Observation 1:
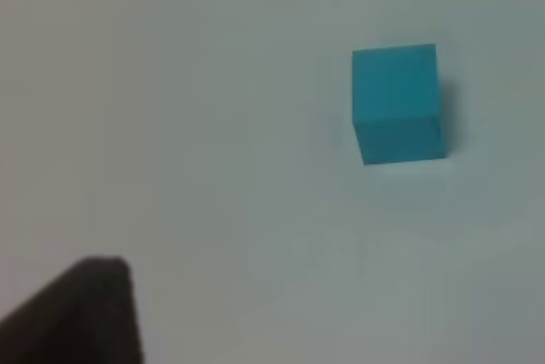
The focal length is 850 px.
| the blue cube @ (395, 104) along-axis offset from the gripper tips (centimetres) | 25.0 |
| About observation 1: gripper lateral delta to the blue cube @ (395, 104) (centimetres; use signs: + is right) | -0.3 |
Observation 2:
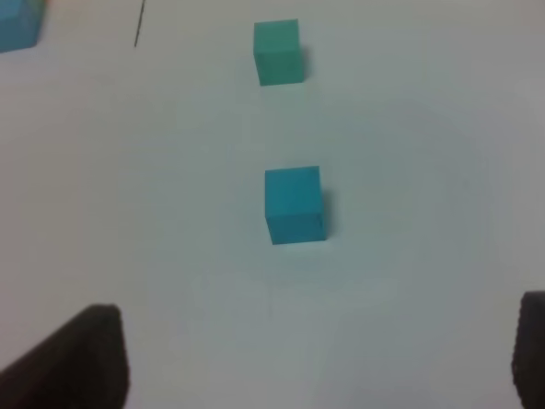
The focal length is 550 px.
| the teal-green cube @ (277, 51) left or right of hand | left |
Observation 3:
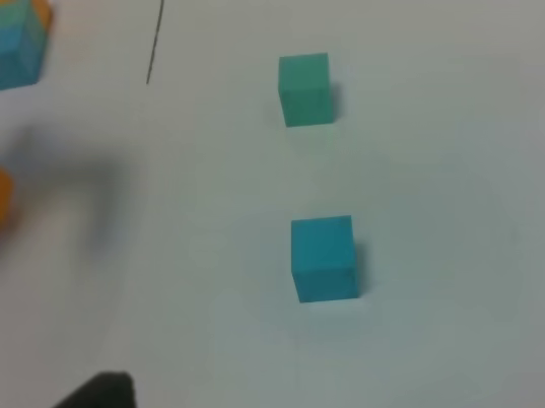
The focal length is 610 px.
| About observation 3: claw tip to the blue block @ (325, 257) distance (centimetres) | 26.1 |
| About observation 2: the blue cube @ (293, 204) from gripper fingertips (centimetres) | 26.3 |
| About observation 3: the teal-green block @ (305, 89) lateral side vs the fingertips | left |
